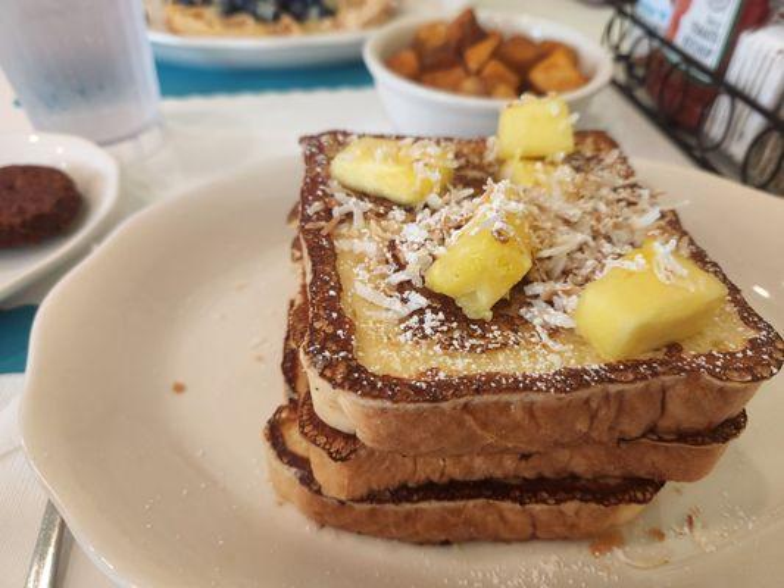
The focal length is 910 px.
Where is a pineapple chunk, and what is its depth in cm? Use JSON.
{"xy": [647, 303], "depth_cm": 22.6}
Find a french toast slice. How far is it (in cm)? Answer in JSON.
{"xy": [506, 356], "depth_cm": 24.1}
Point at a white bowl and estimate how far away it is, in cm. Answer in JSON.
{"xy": [465, 108], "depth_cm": 38.5}
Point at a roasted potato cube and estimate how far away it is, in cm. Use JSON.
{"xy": [555, 74], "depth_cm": 41.6}
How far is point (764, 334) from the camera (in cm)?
24.4
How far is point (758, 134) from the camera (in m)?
0.38
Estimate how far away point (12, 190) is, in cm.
35.0
